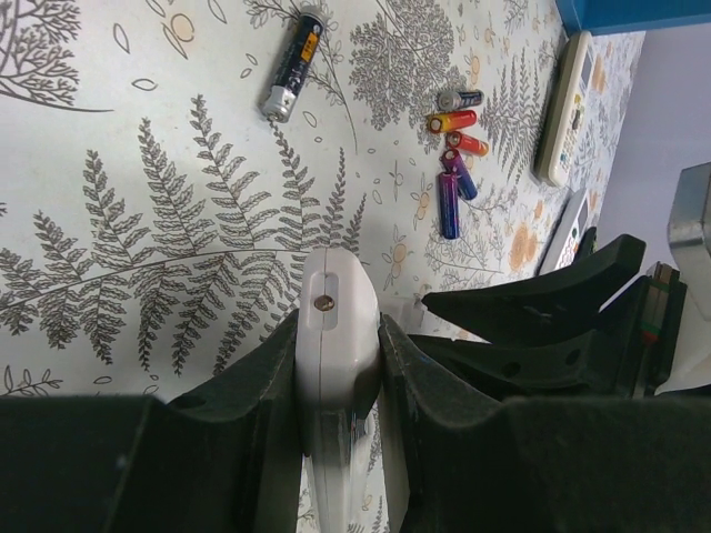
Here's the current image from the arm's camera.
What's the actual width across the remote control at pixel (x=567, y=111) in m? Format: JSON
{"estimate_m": 0.031}

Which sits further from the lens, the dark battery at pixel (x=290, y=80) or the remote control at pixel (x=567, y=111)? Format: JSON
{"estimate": "remote control"}

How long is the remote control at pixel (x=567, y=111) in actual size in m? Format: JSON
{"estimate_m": 0.133}

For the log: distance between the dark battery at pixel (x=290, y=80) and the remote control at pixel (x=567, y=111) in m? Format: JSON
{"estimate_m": 0.316}

